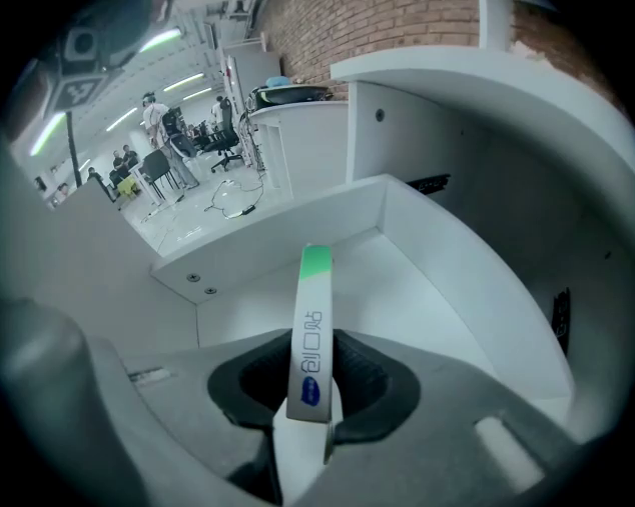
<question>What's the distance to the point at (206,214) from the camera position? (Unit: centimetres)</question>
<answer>124.6 cm</answer>
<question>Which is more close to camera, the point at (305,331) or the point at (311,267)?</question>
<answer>the point at (305,331)</answer>
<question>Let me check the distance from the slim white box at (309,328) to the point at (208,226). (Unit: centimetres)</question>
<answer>141.4 cm</answer>
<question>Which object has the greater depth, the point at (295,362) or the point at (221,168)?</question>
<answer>the point at (221,168)</answer>
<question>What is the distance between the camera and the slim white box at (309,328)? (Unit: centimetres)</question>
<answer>9.2 cm</answer>
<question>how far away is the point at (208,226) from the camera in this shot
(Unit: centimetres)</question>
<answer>112.5 cm</answer>
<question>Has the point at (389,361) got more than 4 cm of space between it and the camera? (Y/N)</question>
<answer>Y</answer>
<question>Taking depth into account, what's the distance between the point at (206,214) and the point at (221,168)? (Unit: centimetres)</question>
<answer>127.2 cm</answer>
